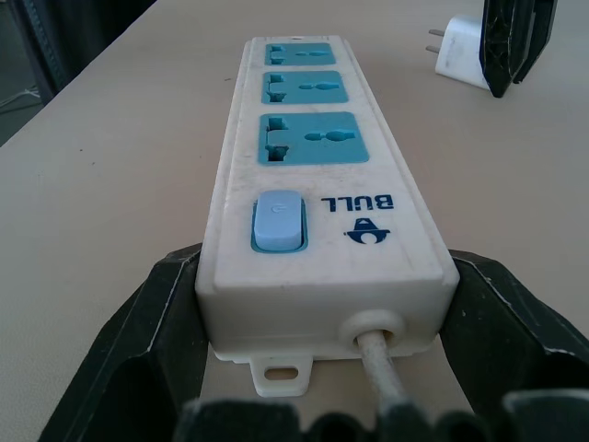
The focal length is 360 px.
Distance from the charger at (457, 57) to the spot at pixel (263, 223) (metres)?
0.230 m

Next: the charger at (457, 57) or the spot at pixel (470, 377), which is closer to the camera?
the spot at pixel (470, 377)

What's the depth of the spot at pixel (331, 93) in this frame (metres)?
0.138 m

Please report how much more distance separates the camera from the spot at pixel (390, 165) than from the spot at pixel (263, 223). I need it in metres.
0.021 m

what is distance of the spot at pixel (383, 292) to the camera
I need it in metres.
0.074 m

